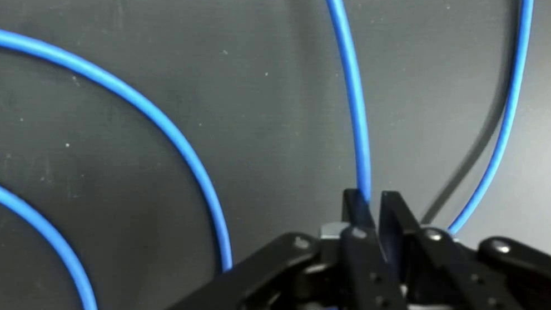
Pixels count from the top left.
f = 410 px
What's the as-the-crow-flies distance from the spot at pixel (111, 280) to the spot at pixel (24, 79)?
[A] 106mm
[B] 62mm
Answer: [A] 106mm
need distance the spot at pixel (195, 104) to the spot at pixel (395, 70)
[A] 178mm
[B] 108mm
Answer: [B] 108mm
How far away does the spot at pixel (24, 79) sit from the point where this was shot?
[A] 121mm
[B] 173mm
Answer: [B] 173mm
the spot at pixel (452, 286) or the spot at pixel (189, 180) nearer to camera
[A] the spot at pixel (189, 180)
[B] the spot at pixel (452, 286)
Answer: [B] the spot at pixel (452, 286)
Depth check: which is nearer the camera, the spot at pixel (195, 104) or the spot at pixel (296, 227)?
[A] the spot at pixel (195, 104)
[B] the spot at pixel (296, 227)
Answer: [A] the spot at pixel (195, 104)
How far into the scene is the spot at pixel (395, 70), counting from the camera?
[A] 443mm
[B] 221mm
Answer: [B] 221mm
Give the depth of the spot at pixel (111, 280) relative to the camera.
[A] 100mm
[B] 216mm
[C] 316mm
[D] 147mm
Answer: [B] 216mm
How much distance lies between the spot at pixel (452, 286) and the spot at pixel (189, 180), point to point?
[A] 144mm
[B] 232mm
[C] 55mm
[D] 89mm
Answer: [A] 144mm
